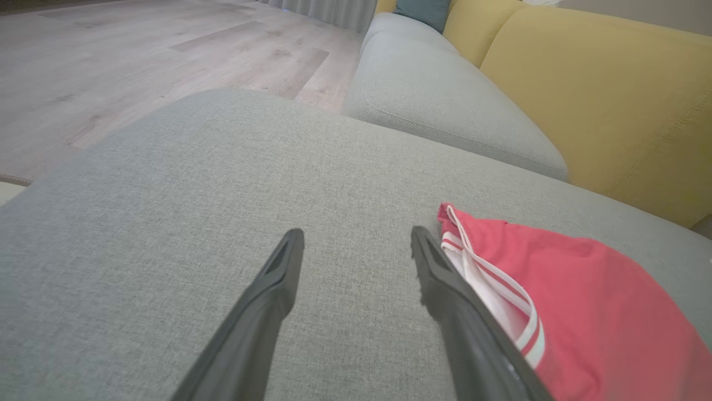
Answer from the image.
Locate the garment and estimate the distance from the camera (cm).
(601,318), 17.3 centimeters
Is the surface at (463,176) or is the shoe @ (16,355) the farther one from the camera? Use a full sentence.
I can't find the shoe in this picture.
